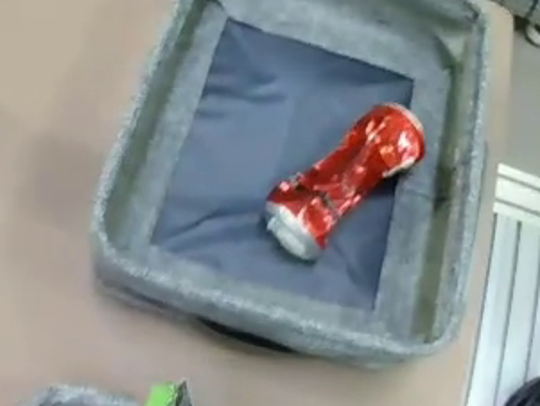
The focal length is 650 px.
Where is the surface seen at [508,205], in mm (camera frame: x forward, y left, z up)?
(671, -257, -2)

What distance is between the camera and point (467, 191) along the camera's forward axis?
0.408 m

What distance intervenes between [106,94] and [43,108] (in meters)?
0.049

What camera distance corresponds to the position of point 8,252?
0.419 meters

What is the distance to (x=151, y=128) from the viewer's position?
1.473ft

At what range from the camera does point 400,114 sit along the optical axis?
0.449 metres

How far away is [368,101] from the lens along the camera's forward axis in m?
0.507

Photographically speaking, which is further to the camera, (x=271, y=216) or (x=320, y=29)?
(x=320, y=29)

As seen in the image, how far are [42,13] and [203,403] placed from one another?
0.332 metres

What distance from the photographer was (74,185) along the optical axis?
44.6 centimetres

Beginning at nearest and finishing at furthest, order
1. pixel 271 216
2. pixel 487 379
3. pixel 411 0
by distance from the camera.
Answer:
1. pixel 271 216
2. pixel 411 0
3. pixel 487 379

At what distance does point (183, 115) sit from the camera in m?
0.471

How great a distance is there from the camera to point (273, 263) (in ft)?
1.451

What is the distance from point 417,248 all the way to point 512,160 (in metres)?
1.304

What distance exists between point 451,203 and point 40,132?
29.8 cm

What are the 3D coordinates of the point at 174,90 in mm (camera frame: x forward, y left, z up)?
(473, 70, 83)

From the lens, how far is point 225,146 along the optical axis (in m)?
0.469

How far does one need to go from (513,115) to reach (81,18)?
146.4 centimetres

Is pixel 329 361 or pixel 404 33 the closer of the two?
pixel 329 361

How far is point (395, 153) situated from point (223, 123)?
0.419 feet

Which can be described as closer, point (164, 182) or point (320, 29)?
point (164, 182)

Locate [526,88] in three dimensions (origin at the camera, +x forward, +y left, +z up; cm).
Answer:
(175.8, -73.8, 32.8)

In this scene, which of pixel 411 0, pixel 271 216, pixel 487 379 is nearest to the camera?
pixel 271 216
